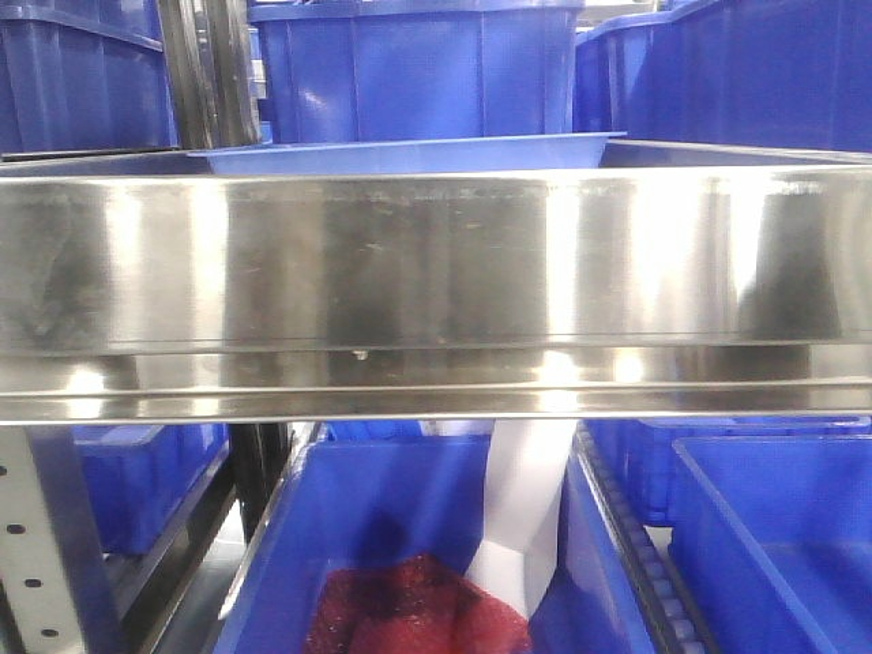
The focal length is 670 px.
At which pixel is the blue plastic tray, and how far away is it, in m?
(526, 153), 0.490 m
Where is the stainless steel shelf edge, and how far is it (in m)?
(660, 278), 0.258 m
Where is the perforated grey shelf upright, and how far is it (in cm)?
(48, 525), 47.1 cm
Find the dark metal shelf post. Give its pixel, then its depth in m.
(206, 42), 0.958 m
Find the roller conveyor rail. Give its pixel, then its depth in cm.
(630, 540), 98.1 cm
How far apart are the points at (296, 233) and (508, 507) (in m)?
0.683
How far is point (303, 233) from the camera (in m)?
0.255
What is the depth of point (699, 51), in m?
0.743
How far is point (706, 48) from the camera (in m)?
0.733
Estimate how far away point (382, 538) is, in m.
0.904
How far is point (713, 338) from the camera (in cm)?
26.7
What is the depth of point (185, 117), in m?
1.035
